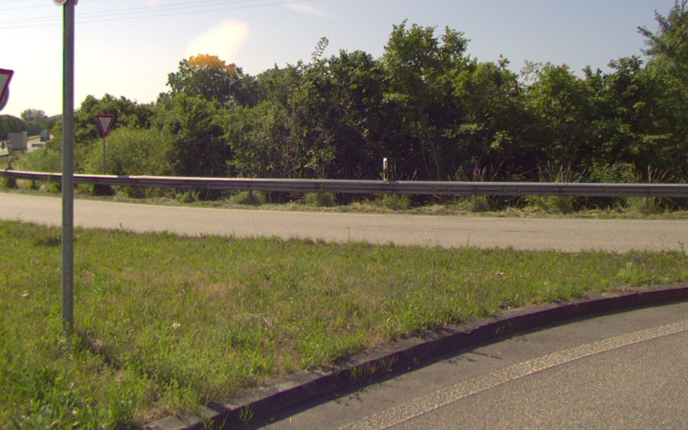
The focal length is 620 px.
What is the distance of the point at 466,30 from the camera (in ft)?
68.6

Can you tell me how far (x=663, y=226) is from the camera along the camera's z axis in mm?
13501

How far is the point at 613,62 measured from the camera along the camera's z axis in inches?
1015

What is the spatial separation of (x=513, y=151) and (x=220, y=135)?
40.4ft

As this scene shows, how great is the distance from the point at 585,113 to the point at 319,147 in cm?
942

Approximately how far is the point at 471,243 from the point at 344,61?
14030mm

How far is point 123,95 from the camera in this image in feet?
174

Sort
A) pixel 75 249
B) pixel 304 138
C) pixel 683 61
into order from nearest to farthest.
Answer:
pixel 75 249, pixel 304 138, pixel 683 61

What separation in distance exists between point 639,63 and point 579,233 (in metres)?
16.6

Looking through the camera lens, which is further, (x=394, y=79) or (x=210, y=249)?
(x=394, y=79)

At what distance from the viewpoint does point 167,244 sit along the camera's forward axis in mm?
8697

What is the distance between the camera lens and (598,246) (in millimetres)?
10636

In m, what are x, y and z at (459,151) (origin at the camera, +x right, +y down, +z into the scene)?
(4.19, -2.29, 23.47)

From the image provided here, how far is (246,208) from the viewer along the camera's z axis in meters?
16.2

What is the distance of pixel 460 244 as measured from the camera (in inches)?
416

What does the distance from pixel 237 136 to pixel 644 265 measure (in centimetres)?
1813

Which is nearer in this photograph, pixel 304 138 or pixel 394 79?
pixel 394 79

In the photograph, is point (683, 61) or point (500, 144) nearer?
point (500, 144)

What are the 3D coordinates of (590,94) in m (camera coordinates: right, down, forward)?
(9.34, -4.50, 24.82)

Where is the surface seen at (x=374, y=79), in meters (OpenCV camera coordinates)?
(1.08, -4.77, 22.64)

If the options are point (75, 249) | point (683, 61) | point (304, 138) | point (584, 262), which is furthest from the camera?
point (683, 61)

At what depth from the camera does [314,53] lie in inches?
861

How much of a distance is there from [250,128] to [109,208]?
11630 mm
